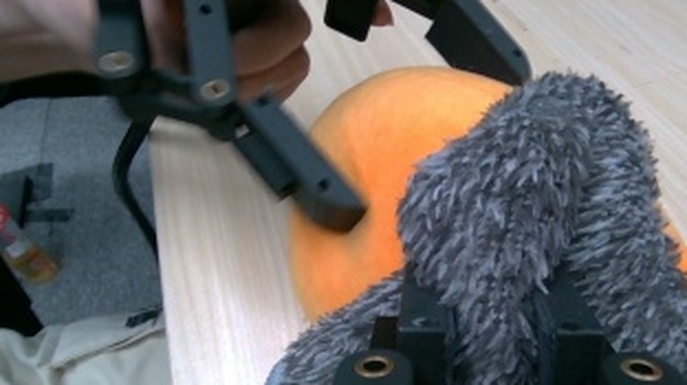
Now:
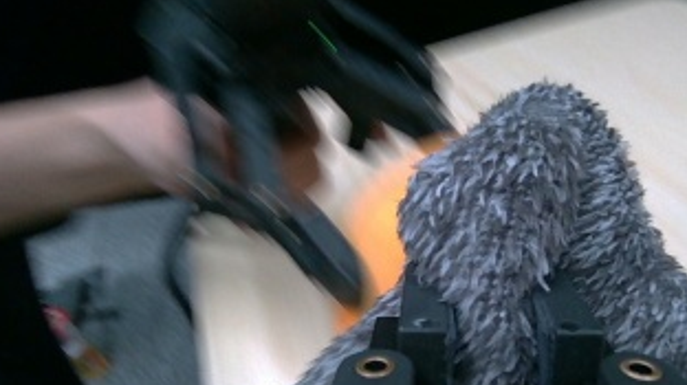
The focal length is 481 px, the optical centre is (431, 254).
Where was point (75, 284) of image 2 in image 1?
[18, 181]
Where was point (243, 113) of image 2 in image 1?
out of view
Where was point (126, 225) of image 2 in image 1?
[76, 121]
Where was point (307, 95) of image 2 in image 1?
out of view
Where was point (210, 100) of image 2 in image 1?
out of view
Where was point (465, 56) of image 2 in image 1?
out of view
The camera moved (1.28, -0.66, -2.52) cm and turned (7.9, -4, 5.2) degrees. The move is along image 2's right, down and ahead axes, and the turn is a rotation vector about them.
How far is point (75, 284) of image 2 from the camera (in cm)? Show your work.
Match in image 1: (18, 181)
Lens distortion: small
Without the rotation = (18, 181) rotated by (-7.9, 4, -5.2) degrees = (74, 284)
Parallax in x = 74 - 75 = -1 px, too small to triangulate
Depth: about 132.5 cm
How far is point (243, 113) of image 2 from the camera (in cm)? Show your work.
Match in image 1: out of view, so can't triangulate
Depth: about 16.7 cm
